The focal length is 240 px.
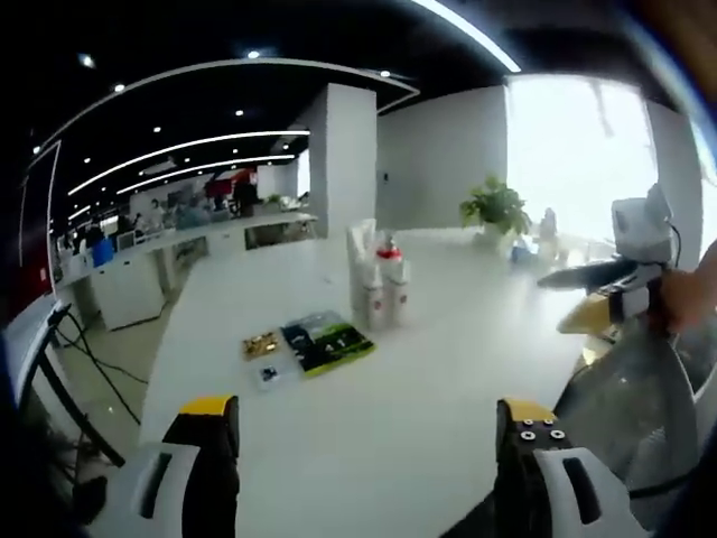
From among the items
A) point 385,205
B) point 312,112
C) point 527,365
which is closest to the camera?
point 527,365

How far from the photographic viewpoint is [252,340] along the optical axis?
0.376m

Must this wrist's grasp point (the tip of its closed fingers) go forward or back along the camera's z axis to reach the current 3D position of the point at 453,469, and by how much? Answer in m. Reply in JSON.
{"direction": "forward", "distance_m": 0.052}

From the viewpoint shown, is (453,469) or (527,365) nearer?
(453,469)

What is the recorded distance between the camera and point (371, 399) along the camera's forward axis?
0.271m

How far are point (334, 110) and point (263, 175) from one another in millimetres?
3783

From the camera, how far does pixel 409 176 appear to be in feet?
10.104

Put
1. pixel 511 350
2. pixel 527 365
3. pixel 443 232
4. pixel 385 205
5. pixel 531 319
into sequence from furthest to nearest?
pixel 385 205 → pixel 443 232 → pixel 531 319 → pixel 511 350 → pixel 527 365

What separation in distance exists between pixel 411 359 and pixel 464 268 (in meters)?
0.514

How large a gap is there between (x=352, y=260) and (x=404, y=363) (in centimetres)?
18.2

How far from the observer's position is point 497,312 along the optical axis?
469 millimetres

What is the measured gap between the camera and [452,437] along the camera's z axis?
21.2 cm

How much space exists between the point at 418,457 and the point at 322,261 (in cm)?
70.9

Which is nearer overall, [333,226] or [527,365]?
[527,365]

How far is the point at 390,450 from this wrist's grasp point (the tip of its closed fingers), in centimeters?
13.9

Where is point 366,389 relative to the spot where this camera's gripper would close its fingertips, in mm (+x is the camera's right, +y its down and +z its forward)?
(-1, 74, 163)

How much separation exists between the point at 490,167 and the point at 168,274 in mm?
4152

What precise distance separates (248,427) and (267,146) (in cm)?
645.8

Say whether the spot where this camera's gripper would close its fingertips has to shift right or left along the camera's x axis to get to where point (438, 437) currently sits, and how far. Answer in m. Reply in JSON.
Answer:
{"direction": "right", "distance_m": 0.077}

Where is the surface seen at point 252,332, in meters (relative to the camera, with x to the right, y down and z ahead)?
(-0.217, 0.074, 0.400)

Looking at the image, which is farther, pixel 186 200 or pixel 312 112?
pixel 186 200

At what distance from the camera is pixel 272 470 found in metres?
0.172

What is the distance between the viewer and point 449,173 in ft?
8.423

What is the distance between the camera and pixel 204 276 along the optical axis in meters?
0.700

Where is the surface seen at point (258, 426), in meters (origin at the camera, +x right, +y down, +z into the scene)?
(-0.128, 0.154, 0.221)

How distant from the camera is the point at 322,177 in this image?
2.613m

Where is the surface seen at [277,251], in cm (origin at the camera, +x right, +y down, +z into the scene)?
(-40.3, -18.0, 97.2)
